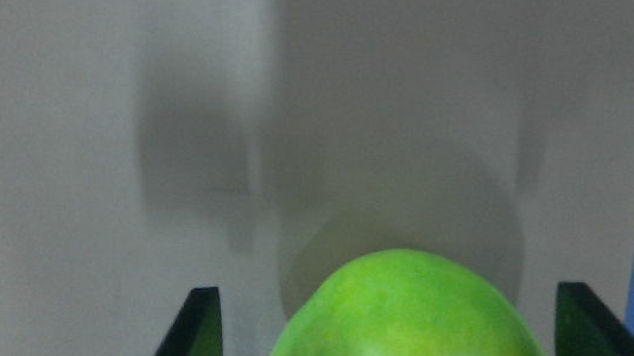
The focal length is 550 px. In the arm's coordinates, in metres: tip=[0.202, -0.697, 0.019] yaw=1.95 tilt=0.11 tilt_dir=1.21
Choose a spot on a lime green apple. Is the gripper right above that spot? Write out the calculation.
Lime green apple: at (403, 315)
Where the gripper would land: (384, 297)
Error right in the image ~ 0.005 m
Error up in the image ~ -0.003 m
Image right, in the arm's axes = (cos(yaw), sin(yaw)) = (cos(1.95), sin(1.95)) = (-0.370, 0.929)
Image up, in the arm's axes = (-sin(yaw), cos(yaw)) = (-0.929, -0.370)
Move = error right * image right + error up * image up = 0.005 * (-0.370, 0.929) + (-0.003) * (-0.929, -0.370) = (0.001, 0.006) m
Goal = tip + move = (0.202, -0.697) + (0.001, 0.006) = (0.203, -0.691) m
Distance to move = sqrt(0.001**2 + 0.006**2) = 0.006 m
Lined up (within 0.02 m)? 0.006 < 0.02, so yes
